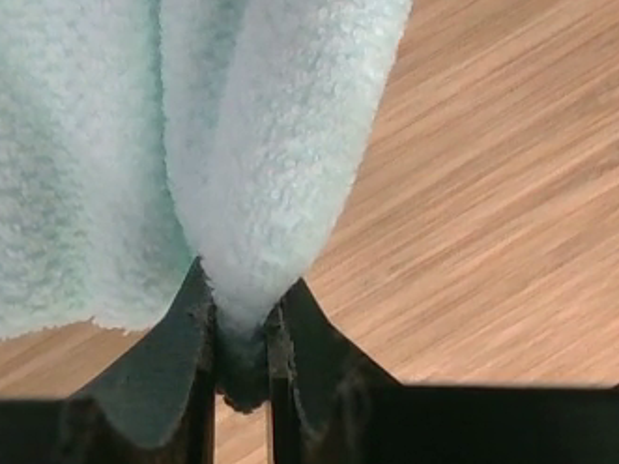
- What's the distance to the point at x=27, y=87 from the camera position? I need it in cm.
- Roughly 13.8 centimetres.
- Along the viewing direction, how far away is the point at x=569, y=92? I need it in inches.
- Roughly 7.1 inches.
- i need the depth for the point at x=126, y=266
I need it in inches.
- Roughly 5.8 inches.
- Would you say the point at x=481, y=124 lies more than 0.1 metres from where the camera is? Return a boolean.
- True
